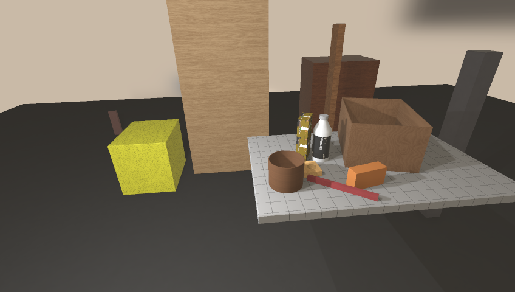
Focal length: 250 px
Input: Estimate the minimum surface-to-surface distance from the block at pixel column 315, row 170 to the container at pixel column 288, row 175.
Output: about 1.3 cm
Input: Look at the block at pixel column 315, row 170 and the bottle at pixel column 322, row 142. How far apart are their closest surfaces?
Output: about 2.9 cm
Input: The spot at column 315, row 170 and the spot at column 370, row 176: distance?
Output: about 17.2 cm
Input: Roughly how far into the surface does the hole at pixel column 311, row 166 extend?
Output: about 1.5 cm
